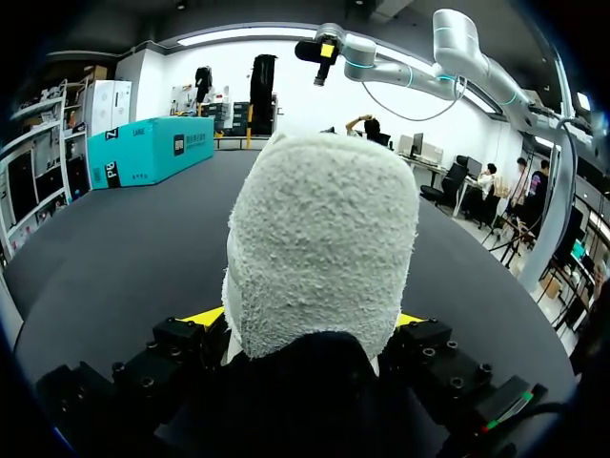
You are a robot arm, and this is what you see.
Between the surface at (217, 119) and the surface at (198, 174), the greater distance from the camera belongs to the surface at (217, 119).
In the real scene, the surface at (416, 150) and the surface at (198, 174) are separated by 329cm, point to point.
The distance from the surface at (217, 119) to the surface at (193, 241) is 292cm.
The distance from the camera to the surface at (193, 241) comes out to 20cm.
